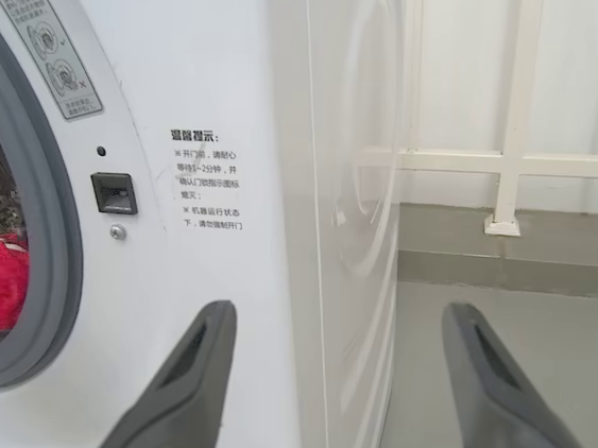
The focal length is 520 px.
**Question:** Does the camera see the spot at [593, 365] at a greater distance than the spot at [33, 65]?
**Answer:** Yes.

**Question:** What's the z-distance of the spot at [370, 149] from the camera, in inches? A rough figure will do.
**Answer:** From the viewpoint of this photo, the spot at [370, 149] is 17 inches away.

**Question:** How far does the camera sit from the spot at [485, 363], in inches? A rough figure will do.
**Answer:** From where the picture was taken, the spot at [485, 363] is about 3 inches away.

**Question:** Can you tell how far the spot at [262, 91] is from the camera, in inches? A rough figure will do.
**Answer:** By my estimate, the spot at [262, 91] is 9 inches from the camera.

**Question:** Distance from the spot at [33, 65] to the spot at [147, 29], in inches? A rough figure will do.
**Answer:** The spot at [147, 29] and the spot at [33, 65] sit about 3 inches from each other.

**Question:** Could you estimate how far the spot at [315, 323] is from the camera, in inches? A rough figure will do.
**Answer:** The distance between the lens and the spot at [315, 323] is 12 inches.

